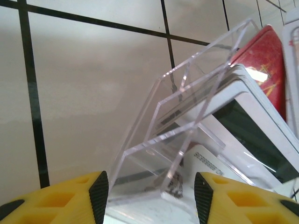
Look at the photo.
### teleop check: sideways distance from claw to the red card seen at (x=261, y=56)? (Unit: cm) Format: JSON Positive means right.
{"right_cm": 6.0}

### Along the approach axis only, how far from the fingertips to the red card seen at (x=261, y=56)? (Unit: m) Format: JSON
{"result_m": 0.034}

